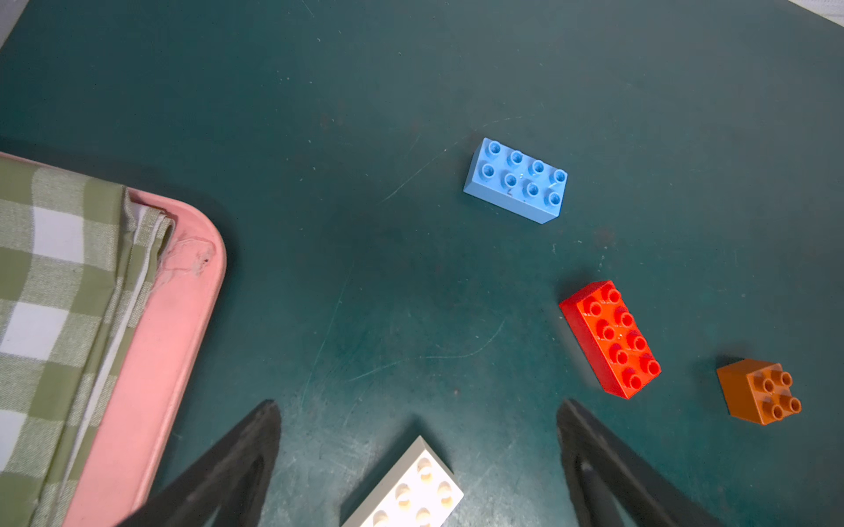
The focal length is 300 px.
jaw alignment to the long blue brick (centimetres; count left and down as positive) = -6.1, -4.3
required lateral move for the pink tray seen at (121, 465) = left
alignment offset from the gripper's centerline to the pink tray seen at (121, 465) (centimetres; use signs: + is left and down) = 14.2, 5.8
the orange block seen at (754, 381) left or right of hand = right
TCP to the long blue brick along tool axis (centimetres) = 13.3
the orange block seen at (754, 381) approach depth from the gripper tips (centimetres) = 7.9
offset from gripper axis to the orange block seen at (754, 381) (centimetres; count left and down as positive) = -22.6, 7.1
